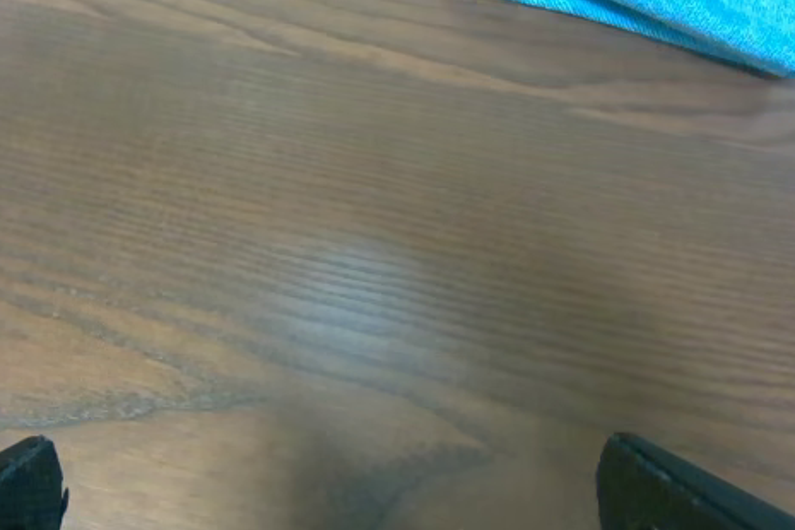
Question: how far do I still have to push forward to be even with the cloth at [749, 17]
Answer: Projected onto the approach axis, the distance from the fingertips to the cloth at [749, 17] comes to 25.4 centimeters.

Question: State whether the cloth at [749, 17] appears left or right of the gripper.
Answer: To line up with the cloth at [749, 17], the gripper must shift right.

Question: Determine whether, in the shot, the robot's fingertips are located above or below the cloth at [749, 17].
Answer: The robot's fingertips appear below the cloth at [749, 17] in the shot.

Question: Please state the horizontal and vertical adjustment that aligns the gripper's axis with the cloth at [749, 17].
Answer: To center the cloth at [749, 17] on the tool axis, the gripper moves 22.7 centimeters right and 7.4 centimeters up.

